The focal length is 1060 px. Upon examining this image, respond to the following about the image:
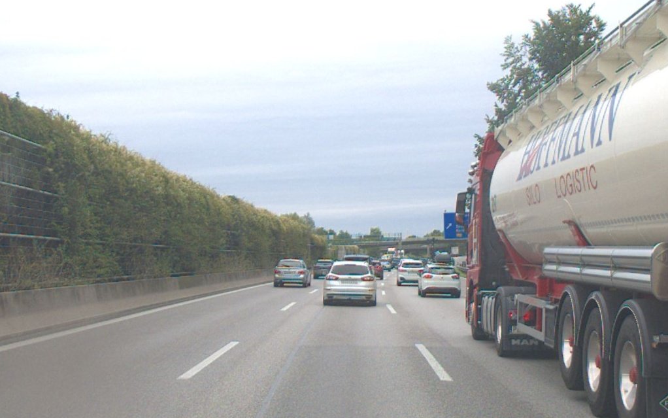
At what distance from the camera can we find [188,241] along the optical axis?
4279cm

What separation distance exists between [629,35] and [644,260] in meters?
2.19

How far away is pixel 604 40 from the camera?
35.9 feet

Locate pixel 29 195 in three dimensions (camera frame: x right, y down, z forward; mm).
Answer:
(-6827, -287, 23890)

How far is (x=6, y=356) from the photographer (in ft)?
53.2

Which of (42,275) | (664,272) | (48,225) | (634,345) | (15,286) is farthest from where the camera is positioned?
(48,225)

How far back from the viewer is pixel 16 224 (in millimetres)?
22936

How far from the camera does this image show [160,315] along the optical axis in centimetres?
2786

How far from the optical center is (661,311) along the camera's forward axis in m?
8.48

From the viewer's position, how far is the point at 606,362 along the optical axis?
10.4 m

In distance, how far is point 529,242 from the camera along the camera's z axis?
16.6 metres

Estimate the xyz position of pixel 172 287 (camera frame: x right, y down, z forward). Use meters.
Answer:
(-5.66, 2.63, 37.18)

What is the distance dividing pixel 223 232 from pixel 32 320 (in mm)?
32668

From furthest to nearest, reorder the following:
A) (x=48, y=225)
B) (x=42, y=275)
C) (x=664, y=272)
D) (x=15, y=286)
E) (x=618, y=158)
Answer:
(x=48, y=225)
(x=42, y=275)
(x=15, y=286)
(x=618, y=158)
(x=664, y=272)

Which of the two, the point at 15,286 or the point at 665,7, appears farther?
the point at 15,286

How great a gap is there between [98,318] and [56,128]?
4522 millimetres

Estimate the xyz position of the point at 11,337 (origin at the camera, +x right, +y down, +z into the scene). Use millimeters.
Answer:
(-5888, 2234, 19395)

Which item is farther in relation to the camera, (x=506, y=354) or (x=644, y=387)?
(x=506, y=354)

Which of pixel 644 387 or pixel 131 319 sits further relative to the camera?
pixel 131 319

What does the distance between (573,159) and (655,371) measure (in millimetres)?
3661

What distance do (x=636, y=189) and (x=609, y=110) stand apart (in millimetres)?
1303

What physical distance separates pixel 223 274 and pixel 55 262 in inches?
1095

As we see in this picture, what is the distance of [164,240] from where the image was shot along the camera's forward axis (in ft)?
129
